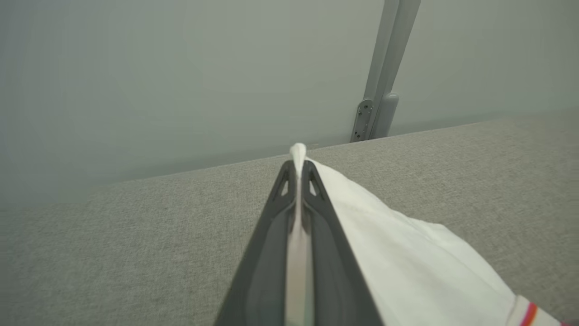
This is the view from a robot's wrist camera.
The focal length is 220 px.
the spot at (x=172, y=305) camera range = 12.0 cm.
farther from lens, the spot at (x=341, y=165) or the spot at (x=460, y=214) = The spot at (x=341, y=165).
farther from lens, the spot at (x=171, y=191) or the spot at (x=151, y=291) = The spot at (x=171, y=191).
the spot at (x=410, y=198) observed depth = 17.1 cm.
the spot at (x=212, y=185) depth (from camera) = 19.0 cm.
the spot at (x=212, y=185) → the spot at (x=172, y=305) length = 9.1 cm.
3D dist the spot at (x=171, y=191) to the spot at (x=460, y=214) = 22.7 cm.
